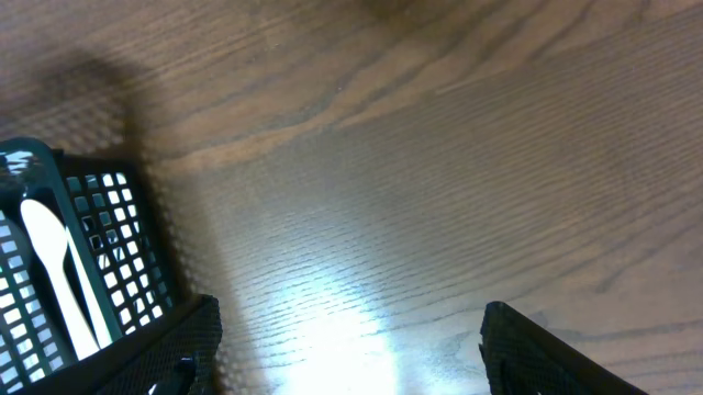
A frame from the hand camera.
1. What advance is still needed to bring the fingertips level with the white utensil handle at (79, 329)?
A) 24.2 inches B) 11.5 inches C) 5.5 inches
C
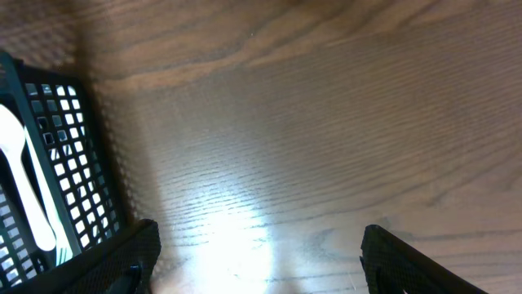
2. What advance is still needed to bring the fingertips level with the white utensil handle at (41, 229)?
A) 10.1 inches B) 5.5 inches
B
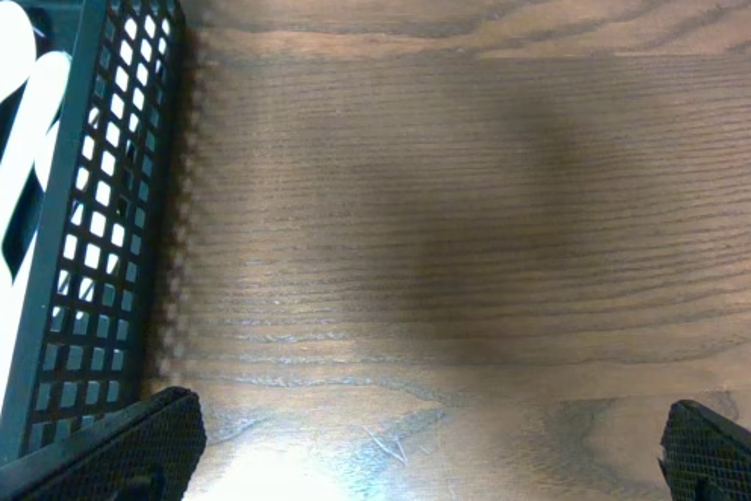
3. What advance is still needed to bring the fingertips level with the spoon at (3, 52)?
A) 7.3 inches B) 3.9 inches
A
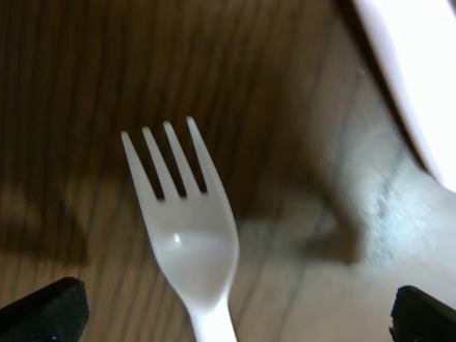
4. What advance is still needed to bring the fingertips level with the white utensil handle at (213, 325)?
0.5 inches.
